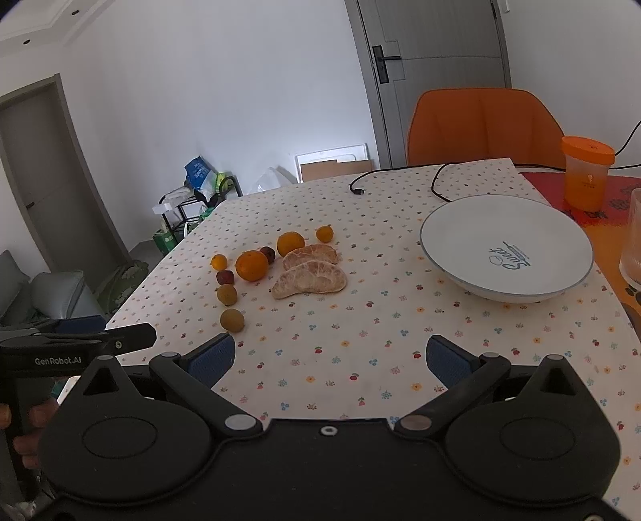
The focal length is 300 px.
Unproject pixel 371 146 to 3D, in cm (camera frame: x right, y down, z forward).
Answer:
(26.0, -72.6, 173.2)

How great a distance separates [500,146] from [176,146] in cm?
210.5

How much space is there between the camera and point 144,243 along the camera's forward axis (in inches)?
98.80

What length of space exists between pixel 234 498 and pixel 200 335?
1.065ft

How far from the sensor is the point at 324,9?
49.34 inches

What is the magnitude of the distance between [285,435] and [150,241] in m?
2.970

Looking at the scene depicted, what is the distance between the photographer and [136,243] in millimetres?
2519

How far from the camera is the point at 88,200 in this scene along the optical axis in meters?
2.006

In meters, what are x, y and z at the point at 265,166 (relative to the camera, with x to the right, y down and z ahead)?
(-0.434, -0.667, 1.922)

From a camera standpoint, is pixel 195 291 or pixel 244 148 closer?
pixel 195 291

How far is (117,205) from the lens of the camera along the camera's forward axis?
229.5 cm

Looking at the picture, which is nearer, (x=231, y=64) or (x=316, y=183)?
(x=316, y=183)

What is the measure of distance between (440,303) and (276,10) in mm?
1895

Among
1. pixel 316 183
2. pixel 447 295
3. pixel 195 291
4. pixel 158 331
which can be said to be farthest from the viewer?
pixel 316 183

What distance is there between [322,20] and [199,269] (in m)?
1.654

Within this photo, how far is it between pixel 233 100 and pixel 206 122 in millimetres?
263

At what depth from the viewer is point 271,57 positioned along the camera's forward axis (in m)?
1.475

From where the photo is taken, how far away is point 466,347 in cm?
23.5

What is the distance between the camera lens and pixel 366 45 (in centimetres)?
135.0

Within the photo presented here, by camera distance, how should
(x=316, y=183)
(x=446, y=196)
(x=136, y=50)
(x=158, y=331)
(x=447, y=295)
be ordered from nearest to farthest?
(x=447, y=295)
(x=158, y=331)
(x=446, y=196)
(x=316, y=183)
(x=136, y=50)

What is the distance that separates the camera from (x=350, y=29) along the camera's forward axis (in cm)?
131.3

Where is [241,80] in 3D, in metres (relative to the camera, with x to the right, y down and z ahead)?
(-0.557, -1.171, 1.583)

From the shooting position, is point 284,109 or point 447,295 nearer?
point 447,295
